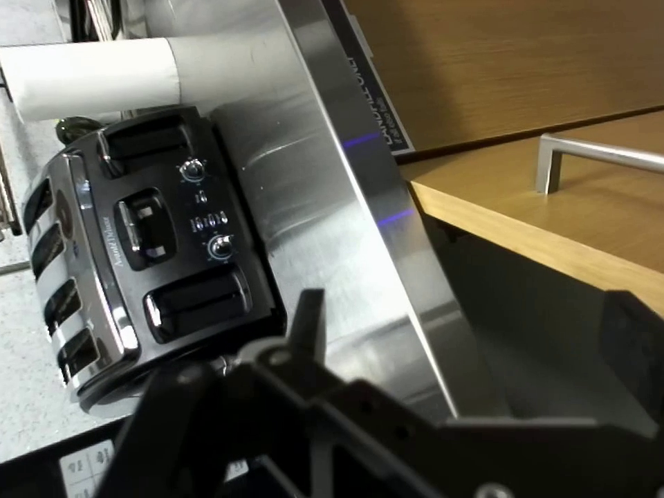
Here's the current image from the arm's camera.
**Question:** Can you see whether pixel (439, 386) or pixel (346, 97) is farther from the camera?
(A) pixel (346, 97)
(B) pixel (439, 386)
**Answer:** A

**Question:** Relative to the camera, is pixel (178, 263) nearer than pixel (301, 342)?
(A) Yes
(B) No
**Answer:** B

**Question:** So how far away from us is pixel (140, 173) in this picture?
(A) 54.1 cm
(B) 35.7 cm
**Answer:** A

